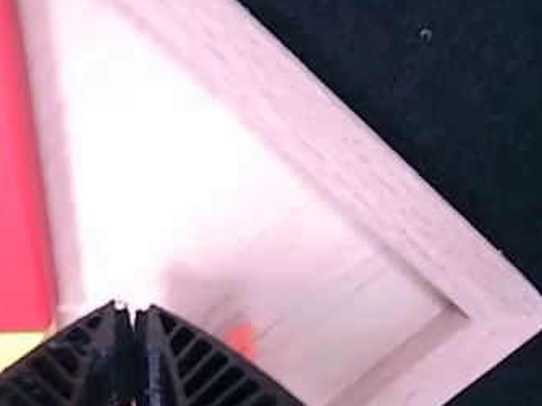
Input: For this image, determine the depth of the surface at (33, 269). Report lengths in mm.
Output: 120 millimeters.
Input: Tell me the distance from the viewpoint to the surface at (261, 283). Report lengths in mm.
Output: 132 millimeters.
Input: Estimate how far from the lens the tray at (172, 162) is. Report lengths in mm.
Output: 123 millimeters.
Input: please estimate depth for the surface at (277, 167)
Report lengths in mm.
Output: 125 millimeters.
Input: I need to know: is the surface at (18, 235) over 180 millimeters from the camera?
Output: No.
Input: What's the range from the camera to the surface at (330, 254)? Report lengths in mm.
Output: 131 millimeters.
